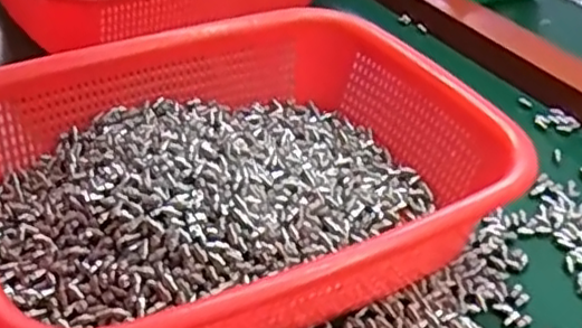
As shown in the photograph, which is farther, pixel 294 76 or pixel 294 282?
pixel 294 76

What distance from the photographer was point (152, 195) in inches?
13.55

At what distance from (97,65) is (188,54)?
0.06 meters

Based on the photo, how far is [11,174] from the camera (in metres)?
0.39

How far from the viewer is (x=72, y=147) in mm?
405

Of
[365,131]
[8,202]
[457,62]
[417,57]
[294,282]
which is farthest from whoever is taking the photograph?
[457,62]

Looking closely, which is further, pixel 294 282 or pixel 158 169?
pixel 158 169

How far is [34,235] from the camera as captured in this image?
356 millimetres

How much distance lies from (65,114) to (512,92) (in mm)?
343

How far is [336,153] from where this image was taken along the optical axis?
44.9cm

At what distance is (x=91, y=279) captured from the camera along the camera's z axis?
328 mm

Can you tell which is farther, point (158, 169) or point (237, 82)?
point (237, 82)

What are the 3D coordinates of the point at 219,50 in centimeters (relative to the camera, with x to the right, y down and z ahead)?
(-4.7, -7.2, 45.1)

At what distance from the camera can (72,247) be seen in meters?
0.34

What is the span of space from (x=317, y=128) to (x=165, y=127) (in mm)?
115

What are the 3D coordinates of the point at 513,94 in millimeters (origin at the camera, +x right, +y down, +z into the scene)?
(168, -53, 564)

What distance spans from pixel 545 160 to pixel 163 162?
0.881 feet

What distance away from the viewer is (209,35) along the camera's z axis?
1.450ft

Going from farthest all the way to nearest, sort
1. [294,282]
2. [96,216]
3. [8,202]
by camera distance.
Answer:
[8,202] > [96,216] > [294,282]

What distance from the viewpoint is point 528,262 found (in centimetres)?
41.3

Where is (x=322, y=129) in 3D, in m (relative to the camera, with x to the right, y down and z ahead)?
(0.020, -0.023, 0.474)

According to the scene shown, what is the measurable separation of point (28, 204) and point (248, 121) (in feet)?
0.49

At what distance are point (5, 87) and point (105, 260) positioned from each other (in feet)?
0.40
